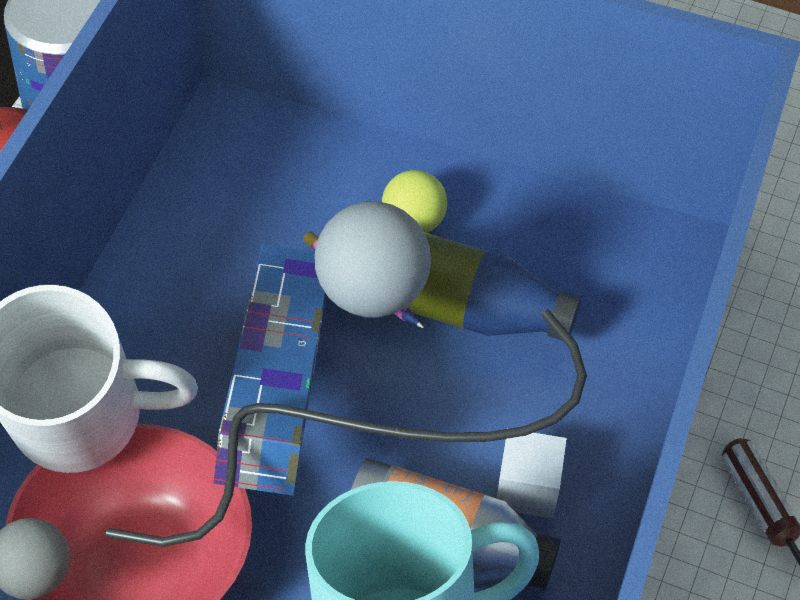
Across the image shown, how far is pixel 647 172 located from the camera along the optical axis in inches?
44.15

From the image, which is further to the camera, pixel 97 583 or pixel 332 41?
pixel 332 41

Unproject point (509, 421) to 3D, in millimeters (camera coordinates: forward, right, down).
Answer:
(1036, 67, 74)

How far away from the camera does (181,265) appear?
43.25 inches

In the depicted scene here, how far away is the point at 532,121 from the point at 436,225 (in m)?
0.10

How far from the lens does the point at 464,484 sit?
1009 millimetres

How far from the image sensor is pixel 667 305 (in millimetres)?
1093

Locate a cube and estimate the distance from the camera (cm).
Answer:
(532, 473), 97.5 cm

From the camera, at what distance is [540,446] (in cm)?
98.6

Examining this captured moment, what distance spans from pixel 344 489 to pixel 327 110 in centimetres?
30.3

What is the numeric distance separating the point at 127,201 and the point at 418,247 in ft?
0.85

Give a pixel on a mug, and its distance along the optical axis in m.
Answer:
[406, 548], 0.865 m

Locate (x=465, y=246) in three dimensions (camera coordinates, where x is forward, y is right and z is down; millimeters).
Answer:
(1057, 41, -33)

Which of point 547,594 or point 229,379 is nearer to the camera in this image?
point 547,594

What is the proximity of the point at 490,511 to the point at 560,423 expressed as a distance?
0.12 meters

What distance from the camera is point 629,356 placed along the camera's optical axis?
106.8 cm

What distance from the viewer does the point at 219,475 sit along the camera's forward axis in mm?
915

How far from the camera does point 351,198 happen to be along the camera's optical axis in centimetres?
113.7
